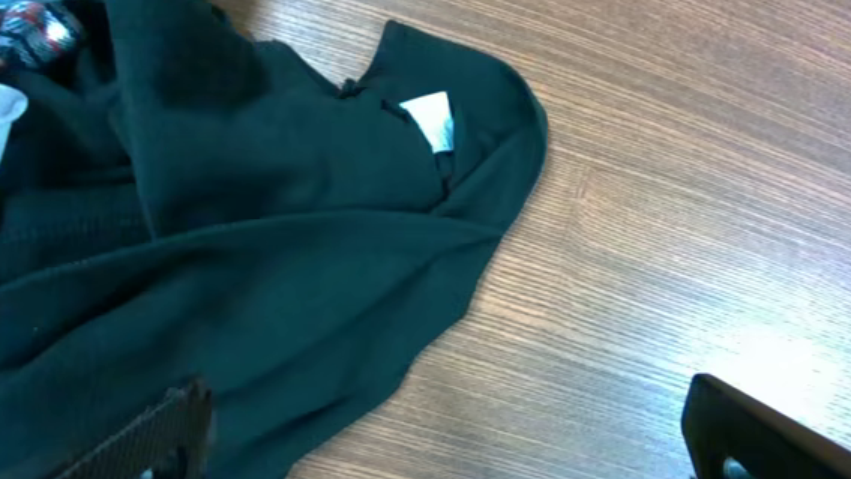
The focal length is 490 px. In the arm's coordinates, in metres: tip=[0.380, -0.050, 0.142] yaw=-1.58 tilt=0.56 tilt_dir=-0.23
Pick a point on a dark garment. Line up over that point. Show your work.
Dark garment: at (273, 257)
Going straight down, the gripper lands at: (410, 323)
Gap right in the image ≈ -0.054 m
Gap up in the image ≈ 0.030 m
Image right, in the arm's axes = (cos(yaw), sin(yaw)) = (cos(-1.58), sin(-1.58)) = (-0.009, -1.000)
Image up, in the arm's axes = (-sin(yaw), cos(yaw)) = (1.000, -0.009)
Move = gap right × image right + gap up × image up = -0.054 × (-0.009, -1.000) + 0.030 × (1.000, -0.009) = (0.030, 0.054) m
Goal = tip + move = (0.380, -0.050) + (0.030, 0.054) = (0.410, 0.004) m
Length of the move = √(0.030² + 0.054²) = 0.062 m
Lined up before the move (within 0.02 m)? 0.062 ≥ 0.02, so no
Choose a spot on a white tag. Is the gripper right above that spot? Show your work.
White tag: at (430, 117)
Going straight down, the gripper lands at: (410, 323)
Gap right in the image ≈ 0.007 m
Gap up in the image ≈ 0.097 m
Image right, in the arm's axes = (cos(yaw), sin(yaw)) = (cos(-1.58), sin(-1.58)) = (-0.009, -1.000)
Image up, in the arm's axes = (-sin(yaw), cos(yaw)) = (1.000, -0.009)
Move = gap right × image right + gap up × image up = 0.007 × (-0.009, -1.000) + 0.097 × (1.000, -0.009) = (0.097, -0.008) m
Goal = tip + move = (0.380, -0.050) + (0.097, -0.008) = (0.477, -0.058) m
Length of the move = √(0.097² + (-0.008)²) = 0.097 m
Lined up (within 0.02 m)? 0.097 ≥ 0.02, so no
